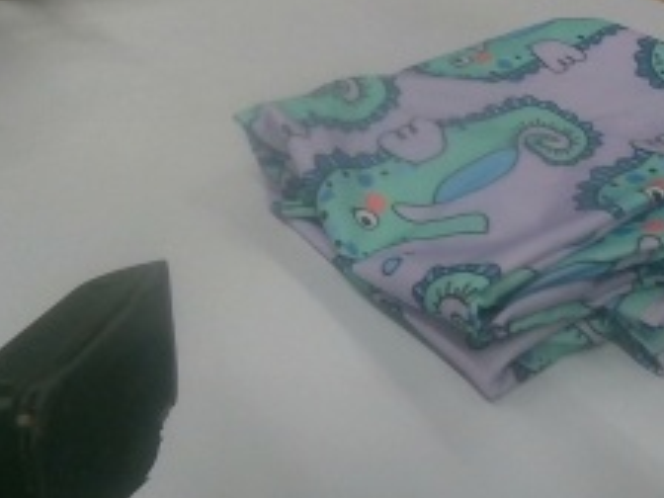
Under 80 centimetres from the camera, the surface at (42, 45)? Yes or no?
Yes
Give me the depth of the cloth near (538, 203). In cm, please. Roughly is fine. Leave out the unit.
20
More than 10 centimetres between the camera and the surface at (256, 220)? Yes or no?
Yes
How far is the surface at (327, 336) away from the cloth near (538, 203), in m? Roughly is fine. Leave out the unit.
0.08
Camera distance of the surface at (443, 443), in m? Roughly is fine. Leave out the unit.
0.16
